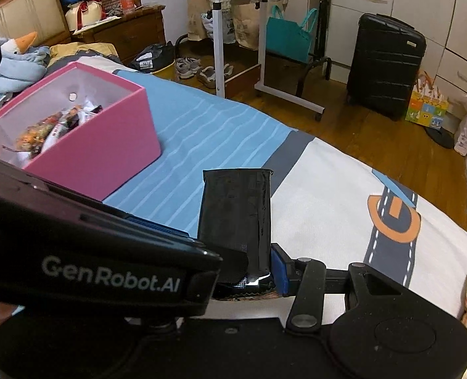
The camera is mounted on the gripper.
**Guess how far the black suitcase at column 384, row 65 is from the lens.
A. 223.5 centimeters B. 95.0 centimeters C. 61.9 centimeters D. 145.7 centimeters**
B. 95.0 centimeters

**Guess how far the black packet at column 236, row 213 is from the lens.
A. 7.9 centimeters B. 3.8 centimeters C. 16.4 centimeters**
C. 16.4 centimeters

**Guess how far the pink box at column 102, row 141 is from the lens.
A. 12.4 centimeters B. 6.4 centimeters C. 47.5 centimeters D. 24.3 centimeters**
D. 24.3 centimeters

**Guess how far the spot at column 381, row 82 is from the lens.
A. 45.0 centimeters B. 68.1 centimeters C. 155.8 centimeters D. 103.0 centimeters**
D. 103.0 centimeters

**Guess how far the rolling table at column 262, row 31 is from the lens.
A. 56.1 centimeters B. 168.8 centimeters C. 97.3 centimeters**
C. 97.3 centimeters

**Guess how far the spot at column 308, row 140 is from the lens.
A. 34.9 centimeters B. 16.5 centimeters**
A. 34.9 centimeters

